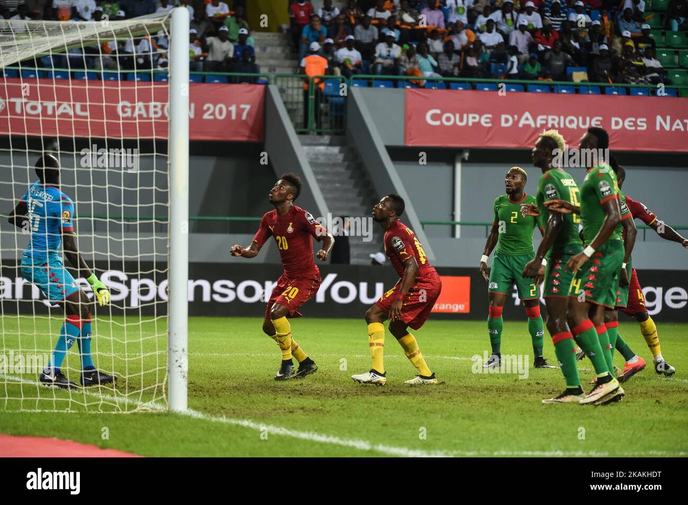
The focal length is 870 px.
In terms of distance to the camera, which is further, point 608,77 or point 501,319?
point 608,77

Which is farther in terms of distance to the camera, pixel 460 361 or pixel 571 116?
pixel 571 116

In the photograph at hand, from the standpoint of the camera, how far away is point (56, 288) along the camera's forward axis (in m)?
7.67

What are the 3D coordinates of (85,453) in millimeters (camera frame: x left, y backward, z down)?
(1541, -5172, 1202)

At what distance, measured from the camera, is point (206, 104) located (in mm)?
19688

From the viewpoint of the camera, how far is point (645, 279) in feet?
56.7

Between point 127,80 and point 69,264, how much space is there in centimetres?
416

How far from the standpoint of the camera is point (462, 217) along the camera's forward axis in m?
22.7

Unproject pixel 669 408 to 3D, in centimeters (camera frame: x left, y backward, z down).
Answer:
(-265, -708, 127)

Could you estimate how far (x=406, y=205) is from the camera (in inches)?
734

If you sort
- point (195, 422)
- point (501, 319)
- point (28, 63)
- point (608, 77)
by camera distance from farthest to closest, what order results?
point (608, 77)
point (28, 63)
point (501, 319)
point (195, 422)

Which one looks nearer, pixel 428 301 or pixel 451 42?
pixel 428 301

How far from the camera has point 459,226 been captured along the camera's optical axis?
2175 cm

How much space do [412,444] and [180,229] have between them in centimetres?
231

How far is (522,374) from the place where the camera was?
362 inches

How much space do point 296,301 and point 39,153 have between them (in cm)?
1526

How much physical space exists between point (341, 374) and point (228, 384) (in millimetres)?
1376

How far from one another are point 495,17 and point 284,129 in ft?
24.2

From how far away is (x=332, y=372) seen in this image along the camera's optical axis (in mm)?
9188

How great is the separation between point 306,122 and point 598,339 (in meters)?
15.0

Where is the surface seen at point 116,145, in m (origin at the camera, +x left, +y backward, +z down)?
(5.38, -20.50, -2.53)

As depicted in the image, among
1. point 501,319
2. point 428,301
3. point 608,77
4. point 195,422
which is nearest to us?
point 195,422

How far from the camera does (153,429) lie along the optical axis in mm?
5871
